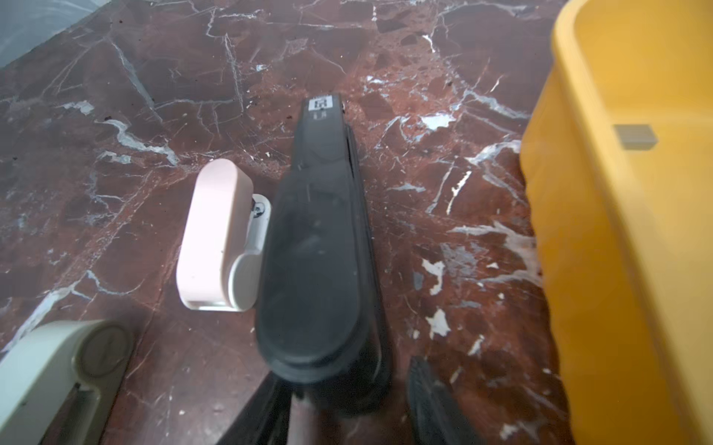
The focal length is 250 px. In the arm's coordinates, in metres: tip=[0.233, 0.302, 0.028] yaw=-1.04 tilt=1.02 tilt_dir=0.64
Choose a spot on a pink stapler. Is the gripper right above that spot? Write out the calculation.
Pink stapler: at (217, 234)
Going straight down, the gripper lands at: (352, 370)
Gap right in the image ≈ -0.054 m
Gap up in the image ≈ 0.048 m
Image right, in the arm's axes = (cos(yaw), sin(yaw)) = (cos(-1.04), sin(-1.04)) = (0.506, -0.862)
Image up, in the arm's axes = (-sin(yaw), cos(yaw)) = (0.862, 0.506)
Move = gap right * image right + gap up * image up = -0.054 * (0.506, -0.862) + 0.048 * (0.862, 0.506) = (0.014, 0.071) m
Goal = tip + move = (0.233, 0.302) + (0.014, 0.071) = (0.247, 0.373) m
Distance to move = sqrt(0.014^2 + 0.071^2) = 0.072 m
Lined up (within 0.02 m)? 0.072 >= 0.02, so no
